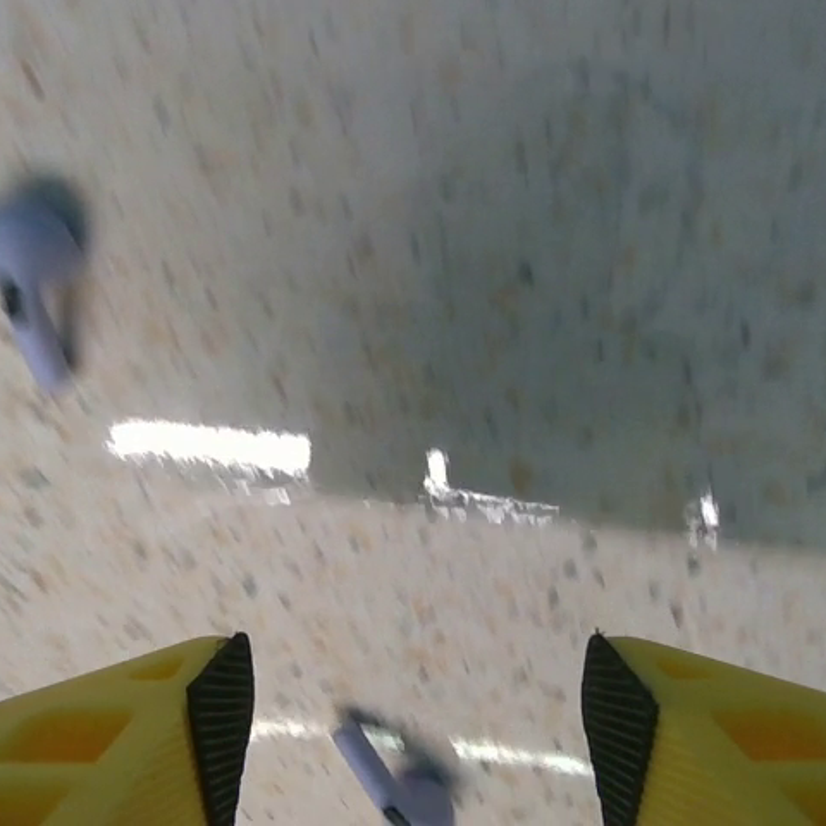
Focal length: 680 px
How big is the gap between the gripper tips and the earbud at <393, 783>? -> 0.058 meters.
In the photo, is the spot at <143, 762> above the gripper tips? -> No.
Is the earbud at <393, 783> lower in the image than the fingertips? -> Yes.
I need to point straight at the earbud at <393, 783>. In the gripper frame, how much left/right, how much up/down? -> Left by 0.004 meters, then down by 0.054 meters.
